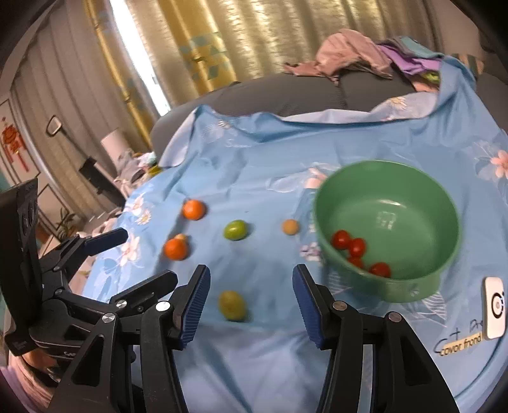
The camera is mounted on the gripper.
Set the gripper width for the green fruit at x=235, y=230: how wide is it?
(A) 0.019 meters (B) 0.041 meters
(B)
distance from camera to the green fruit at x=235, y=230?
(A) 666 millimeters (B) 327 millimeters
(B)
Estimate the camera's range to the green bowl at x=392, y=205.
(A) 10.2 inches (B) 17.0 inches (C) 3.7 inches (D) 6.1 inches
(A)
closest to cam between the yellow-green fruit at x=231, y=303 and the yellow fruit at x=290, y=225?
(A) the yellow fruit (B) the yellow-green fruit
(B)
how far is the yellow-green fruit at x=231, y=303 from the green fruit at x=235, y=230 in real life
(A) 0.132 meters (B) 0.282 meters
(A)
